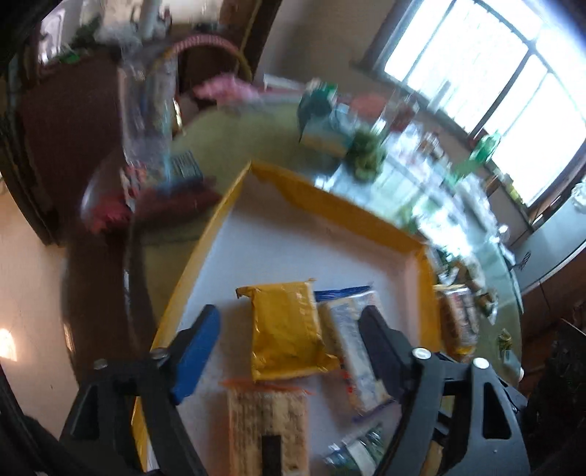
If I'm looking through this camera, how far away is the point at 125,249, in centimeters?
17.5 cm
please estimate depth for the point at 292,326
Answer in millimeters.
150 mm
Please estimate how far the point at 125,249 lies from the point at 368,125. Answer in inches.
26.5 in
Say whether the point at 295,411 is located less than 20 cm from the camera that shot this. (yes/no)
yes
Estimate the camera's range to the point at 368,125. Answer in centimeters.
57.7 cm
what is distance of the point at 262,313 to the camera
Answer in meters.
0.148 m
